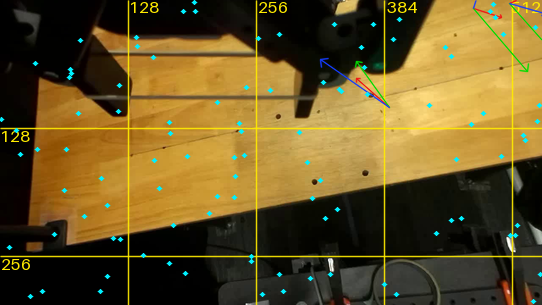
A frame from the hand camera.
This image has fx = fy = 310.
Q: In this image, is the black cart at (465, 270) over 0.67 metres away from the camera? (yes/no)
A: no
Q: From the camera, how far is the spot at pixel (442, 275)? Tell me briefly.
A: 0.431 metres.
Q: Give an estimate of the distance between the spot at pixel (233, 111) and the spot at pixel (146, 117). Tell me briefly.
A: Roughly 0.178 metres in a straight line.
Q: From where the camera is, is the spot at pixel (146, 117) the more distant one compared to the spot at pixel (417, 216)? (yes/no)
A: no
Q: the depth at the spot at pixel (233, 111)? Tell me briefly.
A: Roughly 0.563 metres from the viewpoint.
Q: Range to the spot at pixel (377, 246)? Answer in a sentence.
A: It's roughly 1.242 metres from the lens.
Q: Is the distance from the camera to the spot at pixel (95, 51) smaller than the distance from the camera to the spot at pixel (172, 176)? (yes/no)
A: yes
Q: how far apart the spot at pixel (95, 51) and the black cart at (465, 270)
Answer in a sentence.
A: That's roughly 0.497 metres.
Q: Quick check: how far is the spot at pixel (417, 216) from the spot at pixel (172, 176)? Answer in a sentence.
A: I get 1.044 metres.
